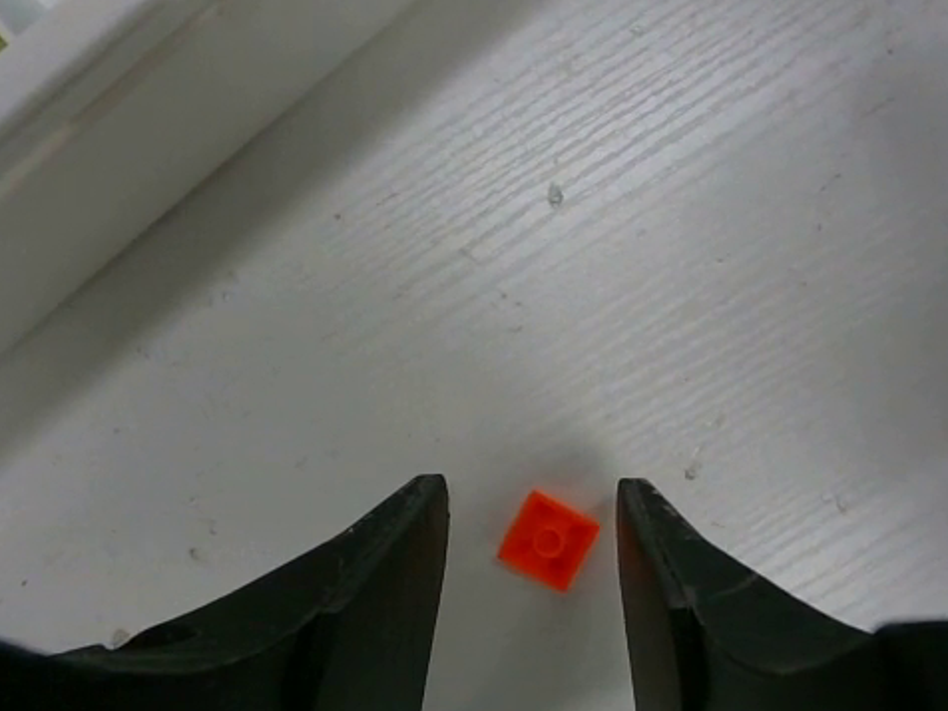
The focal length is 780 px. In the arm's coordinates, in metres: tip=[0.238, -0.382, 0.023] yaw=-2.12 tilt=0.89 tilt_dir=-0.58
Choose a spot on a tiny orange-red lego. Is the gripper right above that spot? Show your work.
Tiny orange-red lego: at (548, 536)
Spot straight below the gripper: (541, 488)
Gap right in the picture ≈ 0.001 m
Gap up in the picture ≈ -0.010 m
Picture right, in the arm's axes = (cos(yaw), sin(yaw)) = (cos(-2.12), sin(-2.12)) = (-0.522, -0.853)
Picture up, in the arm's axes = (-sin(yaw), cos(yaw)) = (0.853, -0.522)
Move = gap right * picture right + gap up * picture up = 0.001 * (-0.522, -0.853) + (-0.010) * (0.853, -0.522) = (-0.009, 0.004) m
Target = tip + move = (0.238, -0.382) + (-0.009, 0.004) = (0.229, -0.378) m
Distance to move = sqrt((-0.009)^2 + 0.004^2) = 0.010 m
Lined up (within 0.02 m)? 0.010 < 0.02, so yes
